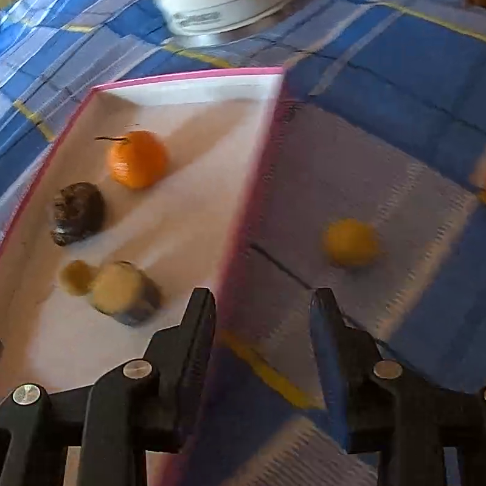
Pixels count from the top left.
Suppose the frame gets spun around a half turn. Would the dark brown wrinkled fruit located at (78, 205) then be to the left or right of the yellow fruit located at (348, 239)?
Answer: right
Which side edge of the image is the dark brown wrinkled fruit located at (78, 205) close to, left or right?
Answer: left
